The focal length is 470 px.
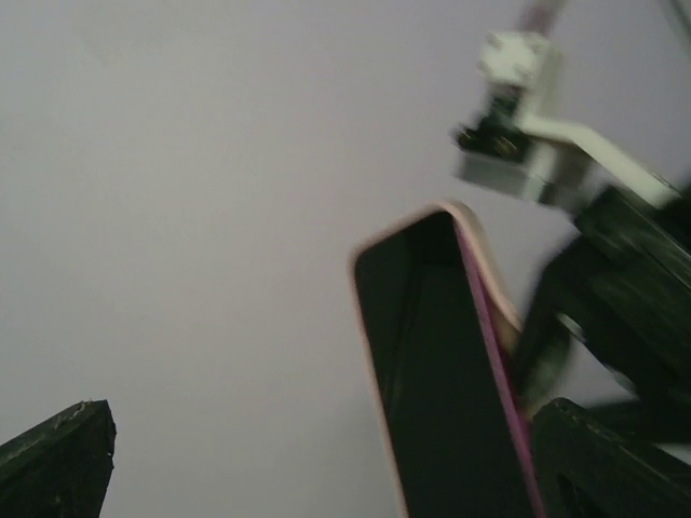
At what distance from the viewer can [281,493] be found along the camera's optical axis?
1.577ft

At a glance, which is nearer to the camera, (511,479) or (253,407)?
(511,479)

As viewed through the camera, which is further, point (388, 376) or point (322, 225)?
point (322, 225)

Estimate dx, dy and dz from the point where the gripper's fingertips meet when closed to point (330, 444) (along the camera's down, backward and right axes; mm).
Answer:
(160, -396, -11)

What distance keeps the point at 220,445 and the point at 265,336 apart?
12.0 centimetres

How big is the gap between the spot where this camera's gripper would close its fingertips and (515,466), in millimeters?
110

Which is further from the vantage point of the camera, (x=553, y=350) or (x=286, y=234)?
(x=286, y=234)

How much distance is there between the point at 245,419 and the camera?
0.47 m

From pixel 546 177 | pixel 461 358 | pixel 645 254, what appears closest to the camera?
pixel 645 254

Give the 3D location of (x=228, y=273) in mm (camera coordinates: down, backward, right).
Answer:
(15, -471, -120)

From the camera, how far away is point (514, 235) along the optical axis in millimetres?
529

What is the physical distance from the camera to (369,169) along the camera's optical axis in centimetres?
50.0

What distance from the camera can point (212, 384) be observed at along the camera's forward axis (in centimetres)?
46.7

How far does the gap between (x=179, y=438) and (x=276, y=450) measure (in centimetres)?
10.0

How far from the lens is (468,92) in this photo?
52.0 cm

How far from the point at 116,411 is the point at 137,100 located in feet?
1.03

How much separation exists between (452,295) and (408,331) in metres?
0.03

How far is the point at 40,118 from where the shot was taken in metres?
0.44

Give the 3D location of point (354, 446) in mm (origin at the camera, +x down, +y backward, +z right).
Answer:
(198, -496, 9)

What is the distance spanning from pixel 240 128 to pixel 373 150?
14.1cm

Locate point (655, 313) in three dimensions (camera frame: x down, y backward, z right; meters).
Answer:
(0.014, -0.126, 0.080)

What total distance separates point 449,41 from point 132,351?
0.47m

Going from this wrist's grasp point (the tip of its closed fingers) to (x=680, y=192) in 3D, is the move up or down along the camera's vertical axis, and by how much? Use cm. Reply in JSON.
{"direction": "up", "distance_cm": 5.3}

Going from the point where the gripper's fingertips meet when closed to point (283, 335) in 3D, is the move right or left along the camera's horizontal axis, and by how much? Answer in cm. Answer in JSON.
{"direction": "left", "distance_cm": 6.0}

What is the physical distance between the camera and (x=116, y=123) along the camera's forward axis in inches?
17.83

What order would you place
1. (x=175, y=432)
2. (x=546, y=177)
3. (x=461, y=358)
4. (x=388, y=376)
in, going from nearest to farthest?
(x=546, y=177) < (x=461, y=358) < (x=388, y=376) < (x=175, y=432)

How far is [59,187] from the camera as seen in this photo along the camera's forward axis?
44.1 cm
